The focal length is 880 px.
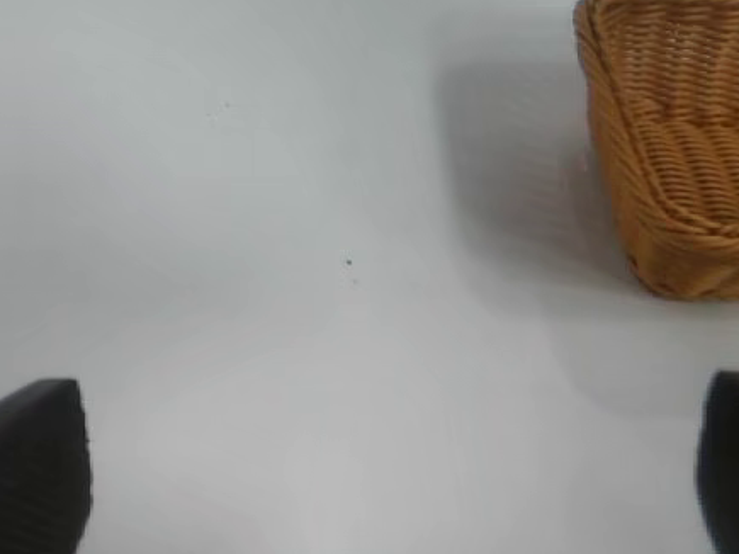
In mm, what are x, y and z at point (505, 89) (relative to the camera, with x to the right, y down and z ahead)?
(87, -121, 558)

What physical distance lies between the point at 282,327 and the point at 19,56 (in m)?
0.257

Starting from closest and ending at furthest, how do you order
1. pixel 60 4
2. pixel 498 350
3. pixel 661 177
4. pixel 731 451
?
pixel 731 451
pixel 498 350
pixel 661 177
pixel 60 4

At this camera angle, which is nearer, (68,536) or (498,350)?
(68,536)

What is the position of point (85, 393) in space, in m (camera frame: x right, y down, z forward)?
(-0.129, 0.053, 0.408)

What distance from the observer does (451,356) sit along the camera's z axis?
43.2cm

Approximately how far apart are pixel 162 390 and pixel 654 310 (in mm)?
252

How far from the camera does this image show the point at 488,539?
376 millimetres

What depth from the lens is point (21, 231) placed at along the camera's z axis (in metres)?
0.462

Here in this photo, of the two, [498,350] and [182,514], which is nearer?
[182,514]

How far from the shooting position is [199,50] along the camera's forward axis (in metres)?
0.560

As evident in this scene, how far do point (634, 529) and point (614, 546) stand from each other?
0.013m

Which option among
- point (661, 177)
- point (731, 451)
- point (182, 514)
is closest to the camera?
point (731, 451)

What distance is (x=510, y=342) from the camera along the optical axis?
0.439 metres

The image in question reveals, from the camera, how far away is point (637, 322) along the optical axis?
0.452m

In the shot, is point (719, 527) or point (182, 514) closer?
point (719, 527)

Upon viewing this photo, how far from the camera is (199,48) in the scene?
561 millimetres

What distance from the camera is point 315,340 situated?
43.2 centimetres

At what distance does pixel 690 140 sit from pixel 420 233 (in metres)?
0.179

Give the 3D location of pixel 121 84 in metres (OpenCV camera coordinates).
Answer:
(-0.150, -0.117, 0.536)

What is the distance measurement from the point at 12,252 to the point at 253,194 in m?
0.126

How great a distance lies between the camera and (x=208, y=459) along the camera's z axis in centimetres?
39.1

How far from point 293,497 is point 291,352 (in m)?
0.073
